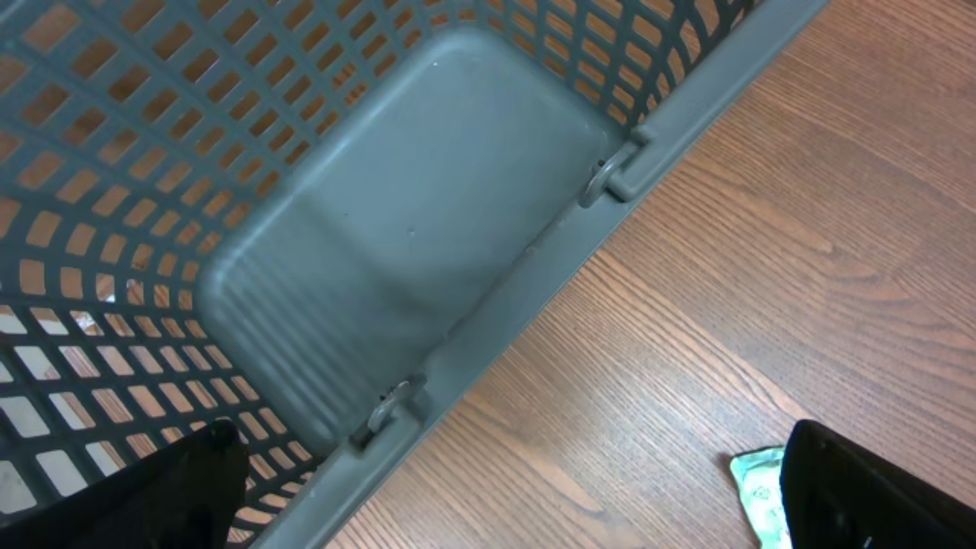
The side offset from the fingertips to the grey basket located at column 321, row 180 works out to 15.5 cm left.
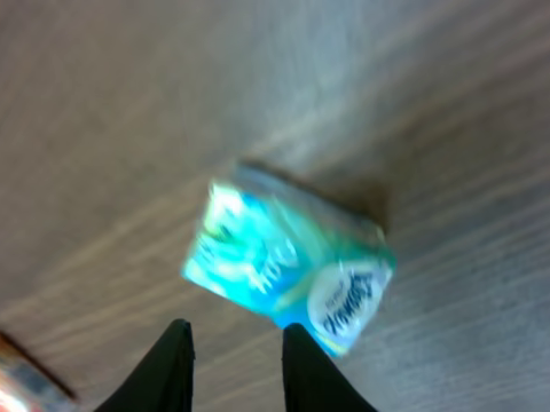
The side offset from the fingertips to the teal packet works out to 1.5 cm right.
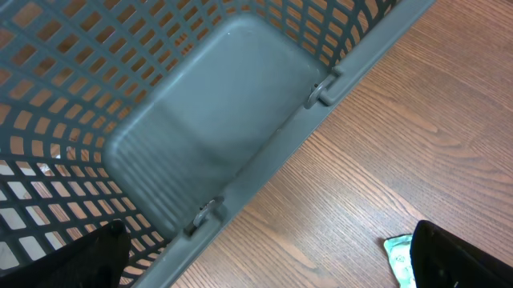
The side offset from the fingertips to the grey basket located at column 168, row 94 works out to 15.5 cm left.
